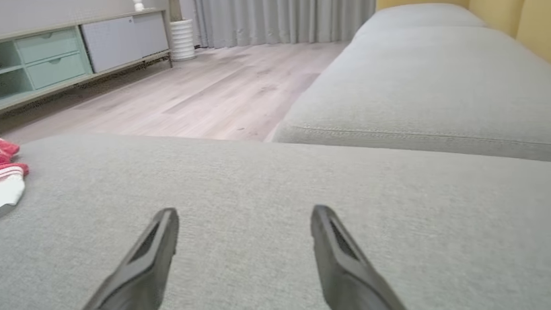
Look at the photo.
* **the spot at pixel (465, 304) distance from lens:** 0.19 meters
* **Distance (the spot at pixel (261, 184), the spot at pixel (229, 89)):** 1.98 meters
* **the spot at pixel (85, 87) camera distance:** 2.63 meters
